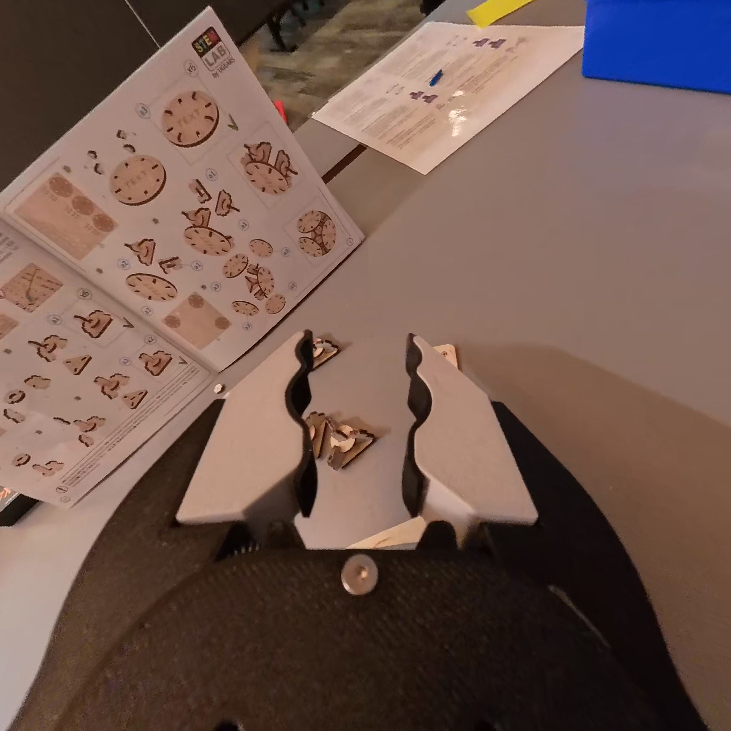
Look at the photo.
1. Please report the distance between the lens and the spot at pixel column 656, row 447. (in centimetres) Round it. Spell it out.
Fourteen centimetres.
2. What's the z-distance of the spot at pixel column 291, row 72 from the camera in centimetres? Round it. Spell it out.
Two hundred seventy-nine centimetres.
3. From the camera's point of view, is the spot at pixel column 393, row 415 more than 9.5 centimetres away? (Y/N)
Y.
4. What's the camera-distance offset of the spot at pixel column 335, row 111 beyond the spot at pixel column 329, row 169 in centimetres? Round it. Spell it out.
Six centimetres.
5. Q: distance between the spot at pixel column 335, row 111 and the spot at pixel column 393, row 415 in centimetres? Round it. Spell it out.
Forty-six centimetres.
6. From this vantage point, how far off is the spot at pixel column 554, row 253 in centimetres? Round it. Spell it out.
Twenty-one centimetres.
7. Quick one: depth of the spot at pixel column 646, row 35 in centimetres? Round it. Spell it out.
Twenty-two centimetres.
